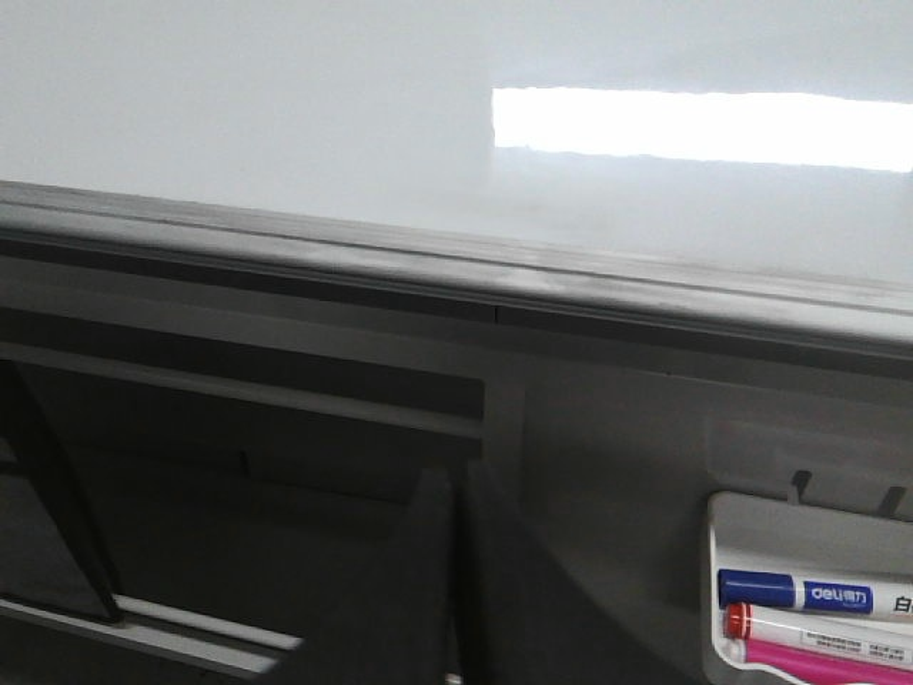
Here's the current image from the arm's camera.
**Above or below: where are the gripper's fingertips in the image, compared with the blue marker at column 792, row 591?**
Above.

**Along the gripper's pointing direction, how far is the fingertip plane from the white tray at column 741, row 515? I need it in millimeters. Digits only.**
187

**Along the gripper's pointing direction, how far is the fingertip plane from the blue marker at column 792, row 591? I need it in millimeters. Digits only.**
153

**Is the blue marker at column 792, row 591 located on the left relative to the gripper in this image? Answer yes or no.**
No.

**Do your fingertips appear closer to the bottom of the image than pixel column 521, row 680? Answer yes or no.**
No.

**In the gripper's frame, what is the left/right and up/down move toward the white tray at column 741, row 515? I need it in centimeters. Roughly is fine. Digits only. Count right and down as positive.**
(14, 13)

